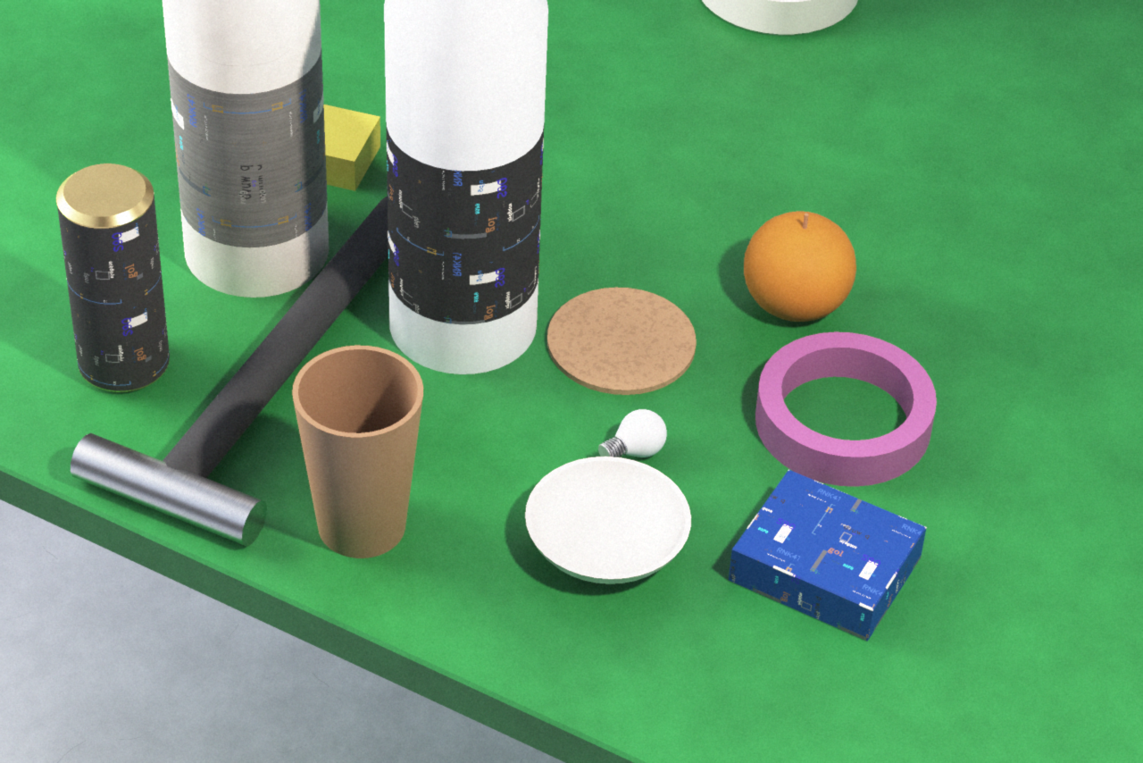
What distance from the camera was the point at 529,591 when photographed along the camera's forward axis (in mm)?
1450

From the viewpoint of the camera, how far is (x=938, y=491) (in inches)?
59.63

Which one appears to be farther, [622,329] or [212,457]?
[622,329]

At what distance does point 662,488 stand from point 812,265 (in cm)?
17.7

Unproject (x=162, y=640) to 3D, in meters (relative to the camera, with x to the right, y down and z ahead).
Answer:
(-0.364, 0.230, 2.384)

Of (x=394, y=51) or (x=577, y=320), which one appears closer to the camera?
(x=394, y=51)

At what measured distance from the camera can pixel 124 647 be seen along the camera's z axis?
2.376 metres

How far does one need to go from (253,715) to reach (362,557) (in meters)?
0.901

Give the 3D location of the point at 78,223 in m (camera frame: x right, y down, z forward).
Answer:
(-0.269, -0.086, 1.456)

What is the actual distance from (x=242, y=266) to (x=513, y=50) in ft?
0.872

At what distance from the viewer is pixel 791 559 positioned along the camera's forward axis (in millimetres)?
1438

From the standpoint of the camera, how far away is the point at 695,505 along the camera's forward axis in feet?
4.923

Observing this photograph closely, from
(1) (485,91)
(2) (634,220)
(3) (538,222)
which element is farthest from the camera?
(2) (634,220)

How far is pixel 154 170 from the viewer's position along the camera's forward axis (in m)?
1.691

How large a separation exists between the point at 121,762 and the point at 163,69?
0.753 m

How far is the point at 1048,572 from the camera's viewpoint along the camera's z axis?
147.4 centimetres

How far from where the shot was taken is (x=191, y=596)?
2.422 meters
